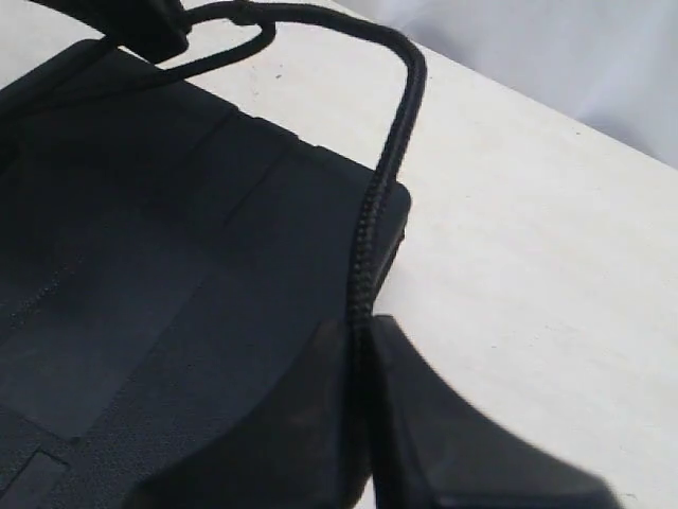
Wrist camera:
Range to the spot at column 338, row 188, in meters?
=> It's about 0.270 m away.
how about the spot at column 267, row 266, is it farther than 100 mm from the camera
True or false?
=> True.
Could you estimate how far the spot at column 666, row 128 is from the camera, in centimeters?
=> Approximately 45.3 cm.
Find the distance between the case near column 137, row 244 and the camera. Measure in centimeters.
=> Somewhere near 22.6 cm.
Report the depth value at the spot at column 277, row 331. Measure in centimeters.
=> 21.5 cm.
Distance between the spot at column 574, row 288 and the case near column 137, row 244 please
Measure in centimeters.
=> They're about 27.5 cm apart.
